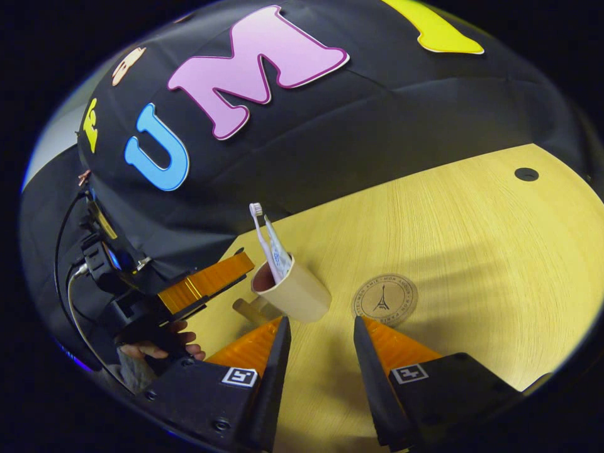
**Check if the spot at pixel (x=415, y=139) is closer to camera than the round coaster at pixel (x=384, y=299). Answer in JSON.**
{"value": false}

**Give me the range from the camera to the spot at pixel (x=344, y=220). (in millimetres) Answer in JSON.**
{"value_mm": 446}

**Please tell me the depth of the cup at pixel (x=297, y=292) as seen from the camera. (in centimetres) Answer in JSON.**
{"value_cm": 24.0}

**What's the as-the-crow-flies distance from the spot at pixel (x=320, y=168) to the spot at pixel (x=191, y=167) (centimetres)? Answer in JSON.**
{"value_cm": 38.5}

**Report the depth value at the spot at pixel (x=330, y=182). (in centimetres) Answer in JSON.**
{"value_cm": 50.0}

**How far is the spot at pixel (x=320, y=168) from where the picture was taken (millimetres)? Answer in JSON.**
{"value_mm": 470}

